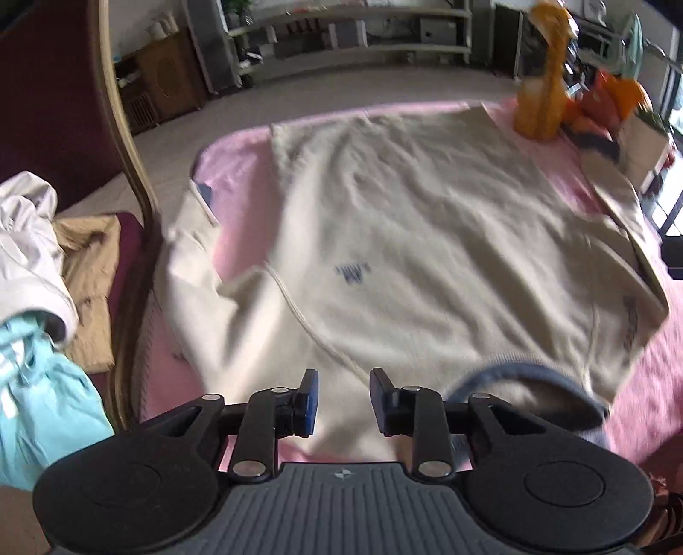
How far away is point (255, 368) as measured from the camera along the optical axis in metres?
0.24

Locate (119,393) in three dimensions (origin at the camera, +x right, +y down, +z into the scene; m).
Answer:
(-0.214, 0.090, 0.239)

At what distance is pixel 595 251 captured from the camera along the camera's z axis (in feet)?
0.93

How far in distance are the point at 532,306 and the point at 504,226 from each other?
0.344ft

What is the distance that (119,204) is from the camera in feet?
4.16

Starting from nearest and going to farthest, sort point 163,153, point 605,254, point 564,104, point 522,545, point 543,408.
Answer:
point 522,545 → point 543,408 → point 605,254 → point 564,104 → point 163,153

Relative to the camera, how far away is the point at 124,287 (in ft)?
0.99

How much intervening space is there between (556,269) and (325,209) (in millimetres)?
267

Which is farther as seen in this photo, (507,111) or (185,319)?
(507,111)

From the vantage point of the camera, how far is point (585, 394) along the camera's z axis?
200 mm

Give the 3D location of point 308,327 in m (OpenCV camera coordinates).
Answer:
(-0.030, 0.023, 0.265)

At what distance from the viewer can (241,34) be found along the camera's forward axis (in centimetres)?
159.7

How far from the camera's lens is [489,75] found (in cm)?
180.0

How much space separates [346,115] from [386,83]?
5.356 ft

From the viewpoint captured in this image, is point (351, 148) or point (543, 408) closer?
point (543, 408)

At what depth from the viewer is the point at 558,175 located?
376mm

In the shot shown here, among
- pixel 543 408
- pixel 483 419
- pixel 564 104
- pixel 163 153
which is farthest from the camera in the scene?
pixel 163 153

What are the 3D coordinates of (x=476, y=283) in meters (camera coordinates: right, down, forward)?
(0.124, -0.015, 0.284)

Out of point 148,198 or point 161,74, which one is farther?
point 161,74

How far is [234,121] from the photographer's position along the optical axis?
157.8 cm

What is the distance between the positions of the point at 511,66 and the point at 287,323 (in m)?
2.61

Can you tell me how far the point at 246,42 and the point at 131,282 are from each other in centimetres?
233.6

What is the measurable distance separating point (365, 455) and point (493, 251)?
9.11 inches
